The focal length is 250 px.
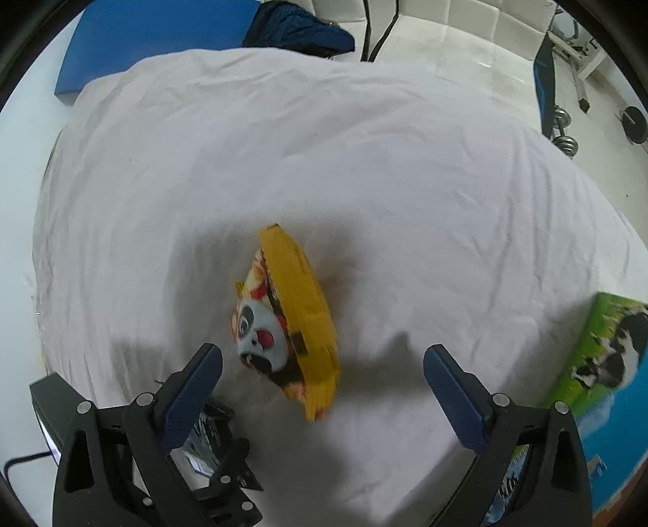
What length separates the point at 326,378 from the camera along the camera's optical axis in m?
0.100

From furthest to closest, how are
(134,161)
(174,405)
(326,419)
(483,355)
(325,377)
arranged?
(134,161)
(326,419)
(483,355)
(325,377)
(174,405)

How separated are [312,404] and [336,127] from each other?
5.96 inches

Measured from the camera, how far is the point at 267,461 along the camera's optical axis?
16.2 centimetres

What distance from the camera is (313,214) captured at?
0.139 metres

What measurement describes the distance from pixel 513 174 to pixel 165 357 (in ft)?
0.947

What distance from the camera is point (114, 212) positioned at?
0.178 meters

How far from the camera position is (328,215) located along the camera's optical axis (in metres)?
0.137

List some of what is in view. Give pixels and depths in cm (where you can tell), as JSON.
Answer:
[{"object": "blue mat", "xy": [154, 36]}, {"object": "yellow snack bag", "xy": [285, 320], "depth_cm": 9.8}]

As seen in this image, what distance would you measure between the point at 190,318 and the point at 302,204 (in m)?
0.114

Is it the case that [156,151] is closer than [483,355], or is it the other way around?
[483,355]

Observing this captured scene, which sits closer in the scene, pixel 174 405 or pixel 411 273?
pixel 174 405

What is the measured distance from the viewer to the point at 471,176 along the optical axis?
0.116m

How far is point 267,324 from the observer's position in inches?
3.92

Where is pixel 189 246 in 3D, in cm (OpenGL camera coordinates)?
(-9.4, 2.1, -15.9)

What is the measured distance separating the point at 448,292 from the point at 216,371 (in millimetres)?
126

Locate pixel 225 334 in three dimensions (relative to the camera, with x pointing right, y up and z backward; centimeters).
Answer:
(-6.6, -4.0, -15.8)

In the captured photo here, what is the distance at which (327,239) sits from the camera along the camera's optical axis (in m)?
0.138
